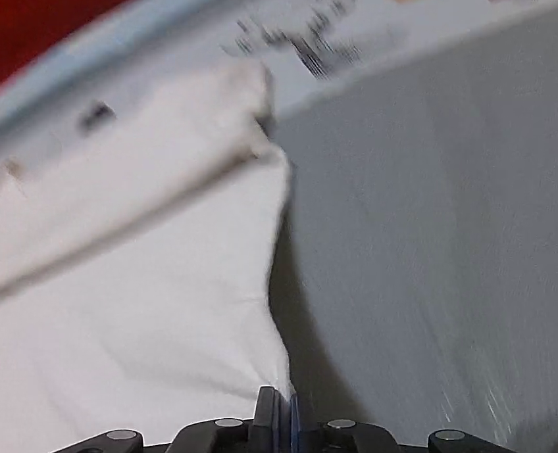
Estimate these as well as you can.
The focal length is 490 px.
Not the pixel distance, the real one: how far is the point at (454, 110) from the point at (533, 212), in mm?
126 mm

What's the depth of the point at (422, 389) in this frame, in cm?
25.1 cm

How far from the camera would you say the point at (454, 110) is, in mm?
385 mm

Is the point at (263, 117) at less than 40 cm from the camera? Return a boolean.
False

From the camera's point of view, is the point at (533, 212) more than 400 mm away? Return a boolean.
False

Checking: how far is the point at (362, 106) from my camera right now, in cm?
43.1 cm

